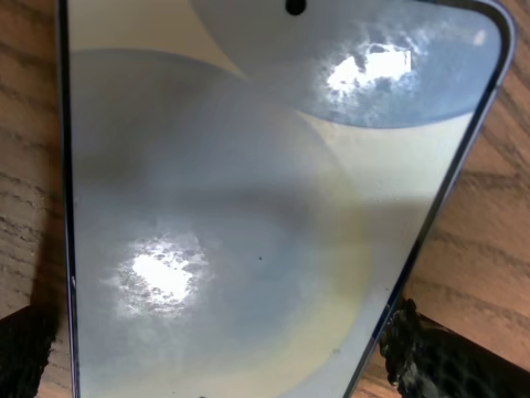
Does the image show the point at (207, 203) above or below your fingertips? Above.
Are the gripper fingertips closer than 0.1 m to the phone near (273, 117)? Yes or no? Yes.
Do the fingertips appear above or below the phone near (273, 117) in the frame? Below.
